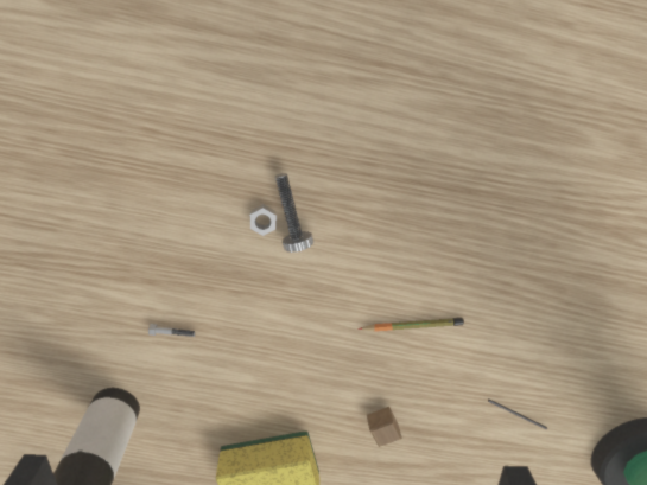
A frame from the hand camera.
How deep is the bolt at (169, 331) relative to the fingertips, in the gripper's pointing direction in cm?
That'd be 26.6 centimeters.
How far across, left or right, is the point at (479, 77) from the jaws in cm?
Maybe 12.2 centimeters right.
What advance is still needed to bring the fingertips level with the pencil at (414, 324) in cm?
Approx. 27.7 centimeters.
